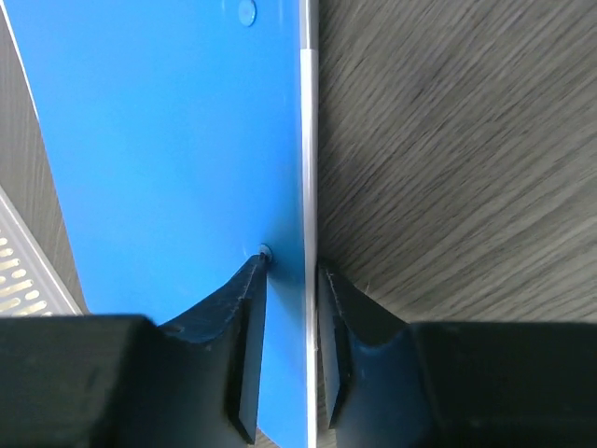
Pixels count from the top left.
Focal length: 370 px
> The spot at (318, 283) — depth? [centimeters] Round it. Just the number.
14
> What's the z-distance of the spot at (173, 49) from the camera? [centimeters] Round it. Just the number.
15
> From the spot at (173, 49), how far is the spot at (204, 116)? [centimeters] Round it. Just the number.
3
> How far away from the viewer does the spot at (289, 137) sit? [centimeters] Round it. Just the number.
13
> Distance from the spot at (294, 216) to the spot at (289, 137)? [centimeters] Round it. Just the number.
3
